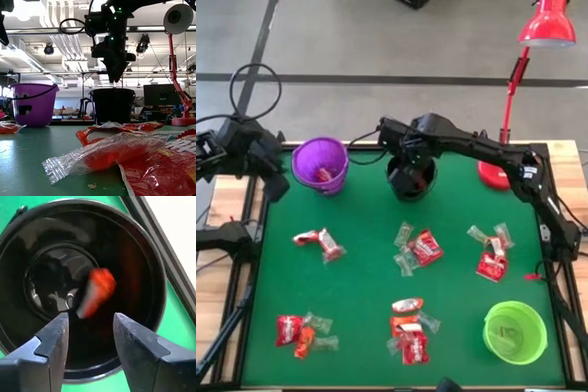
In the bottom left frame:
[INFO] the orange-red sweet located at 97,291 depth estimate: 0.226 m
[INFO] the point at 129,219 depth: 0.141 m
[INFO] foreground pick, the point at 63,381 vs the point at 146,330: The point at 146,330
[INFO] the point at 134,286 depth from viewpoint: 0.189 m
[INFO] the orange-red sweet located at 97,291 ↔ the point at 51,325 distance: 0.146 m
[INFO] which nearer the point at 26,332 vs the point at 51,325: The point at 51,325
